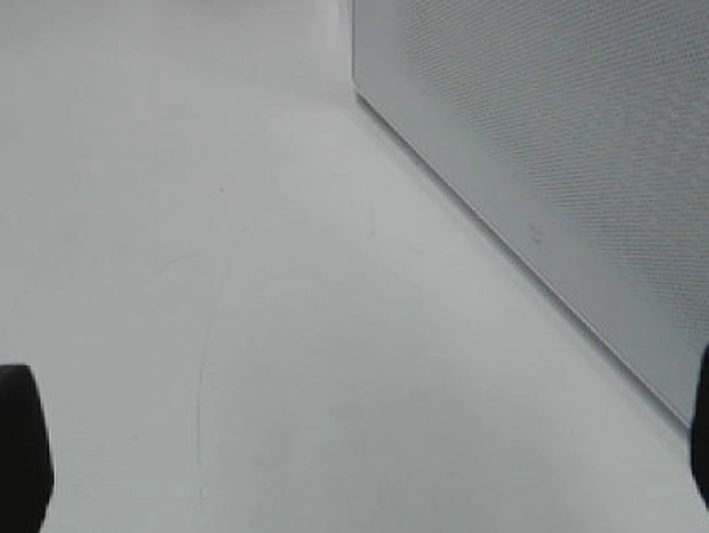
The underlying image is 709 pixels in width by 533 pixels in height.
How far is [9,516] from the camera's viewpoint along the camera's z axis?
4.41 inches

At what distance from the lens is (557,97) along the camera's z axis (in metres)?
0.372

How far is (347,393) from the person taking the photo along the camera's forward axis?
1.372 feet

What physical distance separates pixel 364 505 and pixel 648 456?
13.6 cm

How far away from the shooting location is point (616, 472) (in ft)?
1.285

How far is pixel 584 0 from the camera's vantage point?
1.092ft

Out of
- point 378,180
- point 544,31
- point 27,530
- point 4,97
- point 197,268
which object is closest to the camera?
point 27,530

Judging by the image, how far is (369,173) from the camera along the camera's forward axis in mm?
514

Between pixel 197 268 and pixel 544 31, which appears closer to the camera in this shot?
pixel 544 31

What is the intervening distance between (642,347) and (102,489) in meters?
0.260

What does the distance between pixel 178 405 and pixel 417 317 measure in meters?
0.130

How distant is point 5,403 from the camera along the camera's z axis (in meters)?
0.110

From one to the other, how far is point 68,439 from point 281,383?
10.3cm

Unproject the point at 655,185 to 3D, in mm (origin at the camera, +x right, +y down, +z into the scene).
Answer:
(125, -34, 343)

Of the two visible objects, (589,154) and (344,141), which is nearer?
(589,154)

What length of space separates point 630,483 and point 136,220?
30.1 cm

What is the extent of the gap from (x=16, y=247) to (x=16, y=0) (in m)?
0.250

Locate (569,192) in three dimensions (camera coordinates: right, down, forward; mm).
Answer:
(103, -36, 396)

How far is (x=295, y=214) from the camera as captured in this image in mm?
494

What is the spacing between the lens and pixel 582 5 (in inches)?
13.18

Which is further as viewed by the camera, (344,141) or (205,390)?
(344,141)

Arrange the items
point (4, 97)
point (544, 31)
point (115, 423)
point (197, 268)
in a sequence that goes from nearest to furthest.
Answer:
point (544, 31)
point (115, 423)
point (197, 268)
point (4, 97)

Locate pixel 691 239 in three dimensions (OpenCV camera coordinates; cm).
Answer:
(13.7, -1.1, 33.8)
